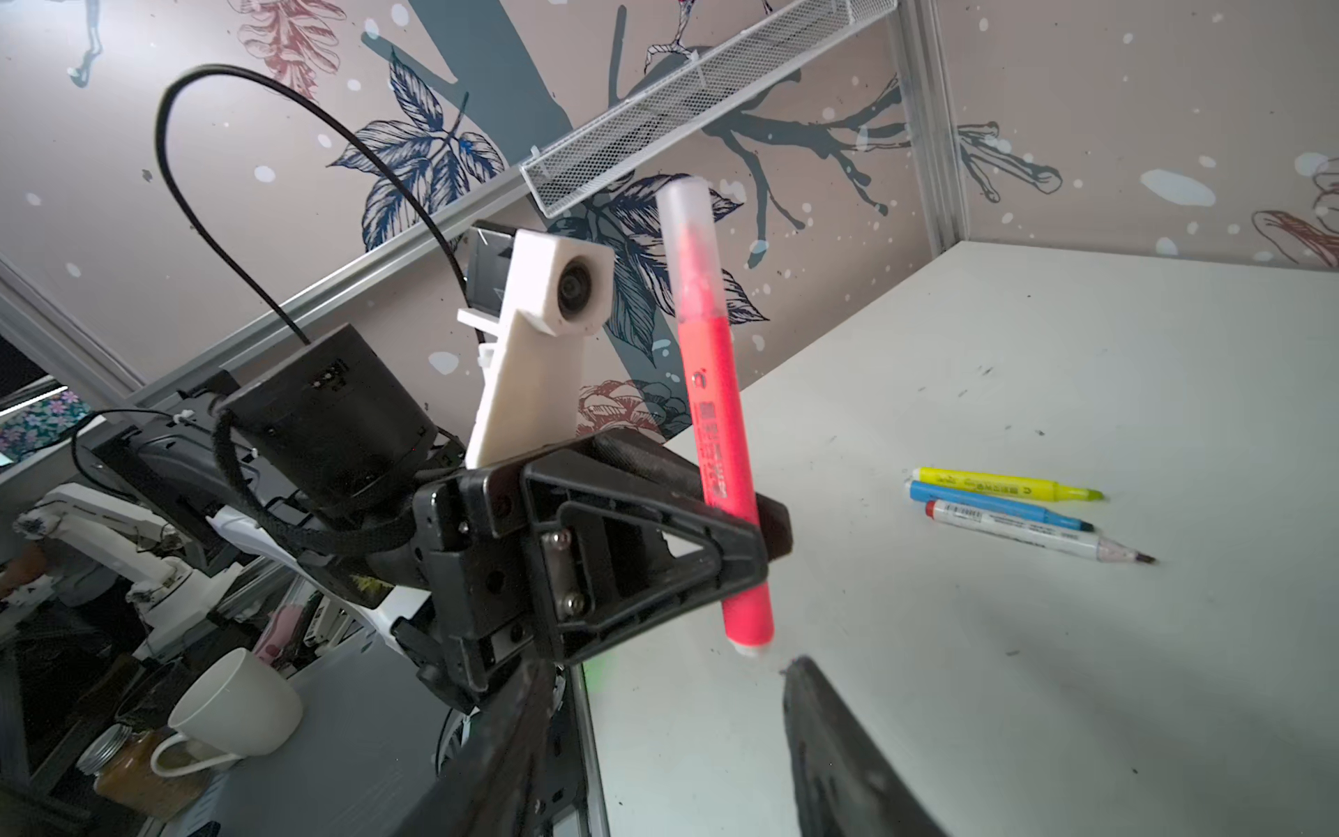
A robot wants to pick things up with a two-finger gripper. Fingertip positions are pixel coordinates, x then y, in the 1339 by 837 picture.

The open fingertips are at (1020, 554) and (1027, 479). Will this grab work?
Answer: Yes

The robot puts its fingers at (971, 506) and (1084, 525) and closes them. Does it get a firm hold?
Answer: No

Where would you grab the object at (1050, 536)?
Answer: [[1004, 560], [1027, 471]]

